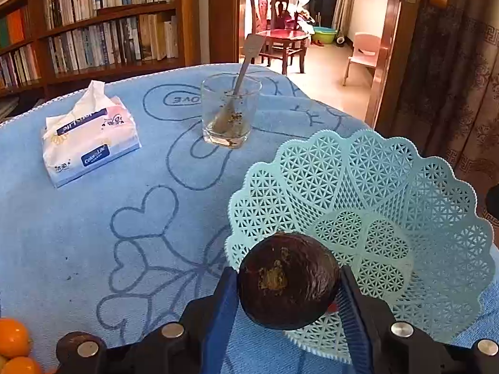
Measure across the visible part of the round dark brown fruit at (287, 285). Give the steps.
True span: about 4.0 cm
Edges: (281, 330), (295, 232)
Span in the image = sqrt((295 - 281)^2 + (330 - 232)^2) = 99 px
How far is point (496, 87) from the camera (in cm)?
60.8
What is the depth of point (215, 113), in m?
0.325
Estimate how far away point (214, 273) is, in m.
0.234
